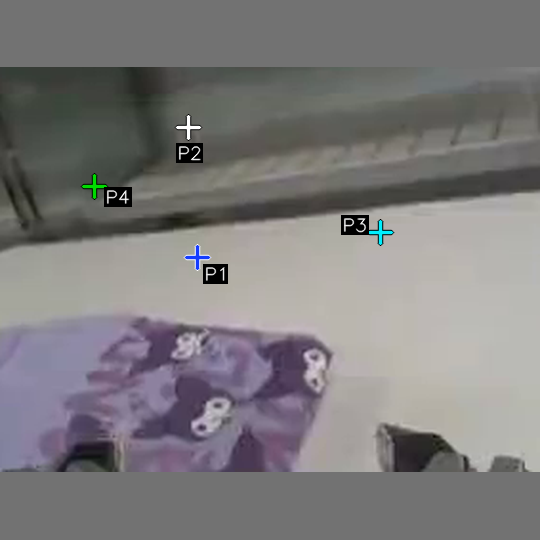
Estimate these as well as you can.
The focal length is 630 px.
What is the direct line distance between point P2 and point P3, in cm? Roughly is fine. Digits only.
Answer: 101
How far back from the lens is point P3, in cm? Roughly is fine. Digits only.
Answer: 52
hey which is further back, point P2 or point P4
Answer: point P2
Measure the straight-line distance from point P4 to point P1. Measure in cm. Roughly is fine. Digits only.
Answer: 73
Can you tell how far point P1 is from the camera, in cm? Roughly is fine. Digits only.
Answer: 58
